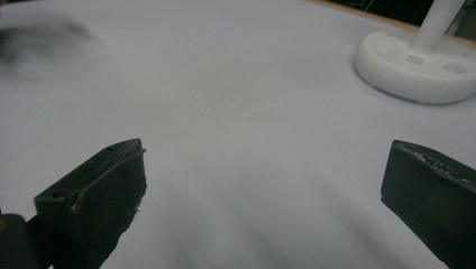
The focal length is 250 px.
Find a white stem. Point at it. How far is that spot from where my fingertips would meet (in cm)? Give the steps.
Where the fingertips would meet: at (256, 148), depth ≈ 11.2 cm
White stem: at (433, 36), depth ≈ 23.3 cm
Ahead = object depth - fingertip depth = 23.3 - 11.2 = 12.1 cm
Right of the fingertips ≈ 18.0 cm
Down from the fingertips ≈ -10.1 cm
Straight-line distance = √(ahead² + right² + down²) = √(12.1² + 18.0² + (-10.1)²) = 23.9 cm
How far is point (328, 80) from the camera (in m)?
0.262
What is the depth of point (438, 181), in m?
0.069
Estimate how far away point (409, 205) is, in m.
0.078
